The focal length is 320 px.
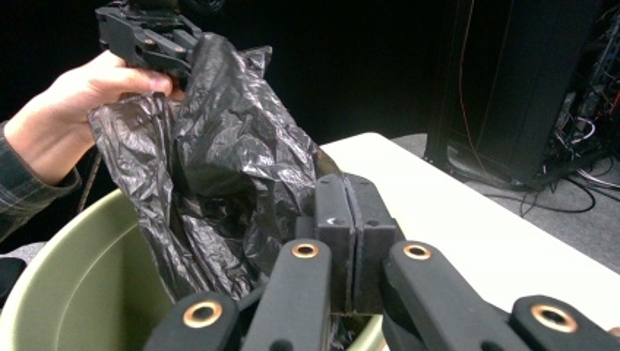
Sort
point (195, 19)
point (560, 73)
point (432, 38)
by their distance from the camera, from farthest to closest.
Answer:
point (432, 38) > point (560, 73) > point (195, 19)

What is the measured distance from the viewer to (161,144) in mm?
175

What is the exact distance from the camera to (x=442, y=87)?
4.900 ft

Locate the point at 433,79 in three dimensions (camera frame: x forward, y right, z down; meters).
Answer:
(1.537, 0.606, -0.471)

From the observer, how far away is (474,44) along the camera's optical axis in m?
1.39

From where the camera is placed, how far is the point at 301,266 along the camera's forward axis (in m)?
0.07

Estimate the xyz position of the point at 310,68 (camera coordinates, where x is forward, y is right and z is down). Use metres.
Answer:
(1.287, 0.008, -0.441)

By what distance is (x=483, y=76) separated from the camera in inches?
56.12

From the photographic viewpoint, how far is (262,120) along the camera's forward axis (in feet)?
0.52

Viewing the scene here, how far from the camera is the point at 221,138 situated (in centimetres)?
15.8

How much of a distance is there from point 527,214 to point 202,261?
5.402ft

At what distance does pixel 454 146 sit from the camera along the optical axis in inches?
65.67

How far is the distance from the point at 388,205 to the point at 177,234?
0.41 meters

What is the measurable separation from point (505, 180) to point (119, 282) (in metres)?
1.74

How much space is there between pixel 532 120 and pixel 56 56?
1.78 m

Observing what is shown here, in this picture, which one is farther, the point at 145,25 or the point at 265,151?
the point at 145,25

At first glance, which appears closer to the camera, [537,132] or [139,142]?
[139,142]
